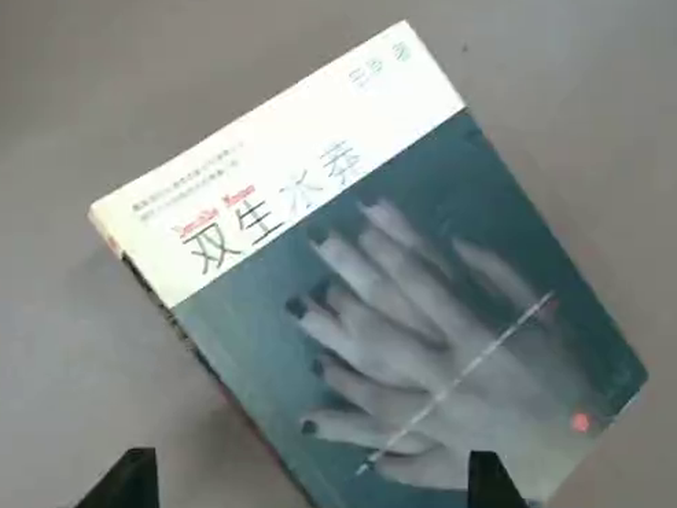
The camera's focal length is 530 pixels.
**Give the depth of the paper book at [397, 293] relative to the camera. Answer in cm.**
About 23.1 centimeters from the camera.

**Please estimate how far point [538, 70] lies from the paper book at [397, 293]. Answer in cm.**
My estimate is 14.4 centimeters.

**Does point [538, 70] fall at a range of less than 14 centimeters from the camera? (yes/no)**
No.

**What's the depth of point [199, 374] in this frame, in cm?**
Somewhere near 23.8 centimeters.

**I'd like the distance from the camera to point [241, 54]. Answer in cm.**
Estimated at 25.6 centimeters.

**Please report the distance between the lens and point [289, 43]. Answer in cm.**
It's 26.1 centimeters away.

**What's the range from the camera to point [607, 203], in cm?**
Maybe 27.7 centimeters.

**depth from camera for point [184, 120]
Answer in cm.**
Roughly 24.9 centimeters.

